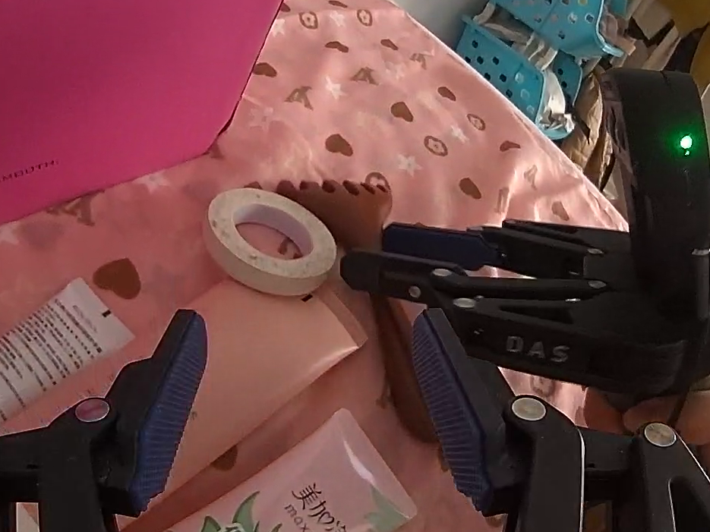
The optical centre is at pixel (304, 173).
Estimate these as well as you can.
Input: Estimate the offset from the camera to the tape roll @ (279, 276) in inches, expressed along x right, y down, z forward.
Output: -0.5, 1.2, 7.1
